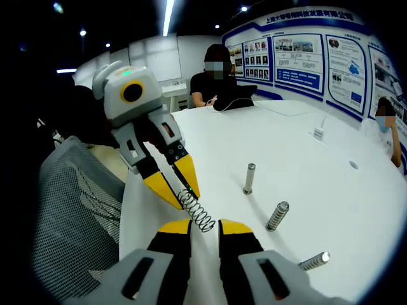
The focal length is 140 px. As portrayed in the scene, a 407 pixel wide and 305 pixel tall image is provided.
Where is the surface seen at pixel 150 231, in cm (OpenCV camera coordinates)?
(-8.4, 11.2, 16.8)

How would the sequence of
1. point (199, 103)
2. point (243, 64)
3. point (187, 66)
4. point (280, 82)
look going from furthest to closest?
point (187, 66) > point (243, 64) > point (280, 82) > point (199, 103)

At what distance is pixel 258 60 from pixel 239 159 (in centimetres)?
331.7

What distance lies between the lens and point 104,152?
2169mm

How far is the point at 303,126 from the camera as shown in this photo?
1.411 ft

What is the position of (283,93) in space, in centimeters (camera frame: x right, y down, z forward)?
(157.9, -129.4, 215.1)

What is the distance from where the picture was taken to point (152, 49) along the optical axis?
117.97 inches

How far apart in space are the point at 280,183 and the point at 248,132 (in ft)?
0.743

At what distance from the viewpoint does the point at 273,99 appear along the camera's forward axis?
251.7 centimetres

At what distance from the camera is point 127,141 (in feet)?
0.460

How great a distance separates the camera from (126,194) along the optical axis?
9.11 inches

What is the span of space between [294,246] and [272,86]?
122.05 inches

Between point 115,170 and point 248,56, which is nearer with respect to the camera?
point 115,170

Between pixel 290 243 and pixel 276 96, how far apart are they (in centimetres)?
303.4

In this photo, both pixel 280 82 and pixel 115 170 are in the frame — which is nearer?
pixel 115 170

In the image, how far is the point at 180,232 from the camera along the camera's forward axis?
76 millimetres

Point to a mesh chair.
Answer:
[70,210]

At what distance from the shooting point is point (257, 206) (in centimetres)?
19.2
